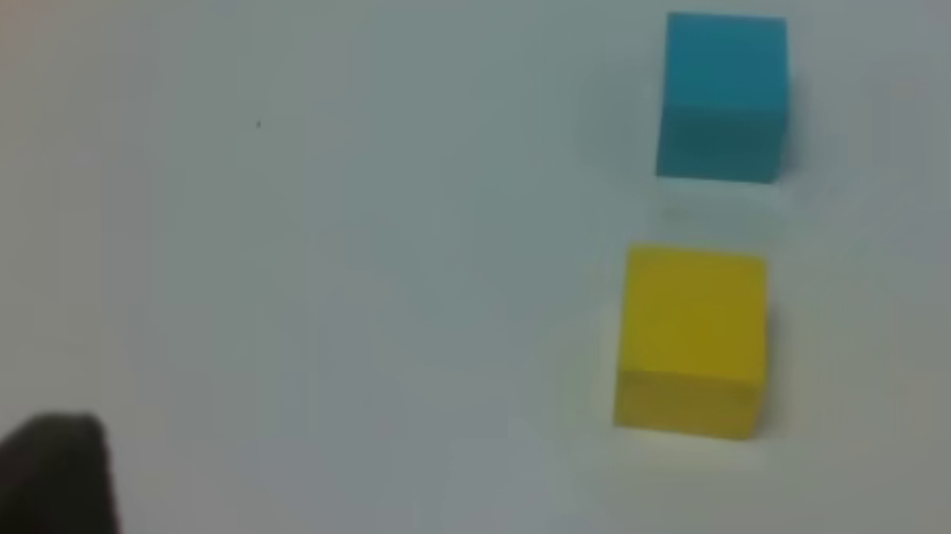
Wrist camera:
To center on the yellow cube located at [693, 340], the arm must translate right.
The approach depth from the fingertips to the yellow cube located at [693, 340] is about 20.3 cm.
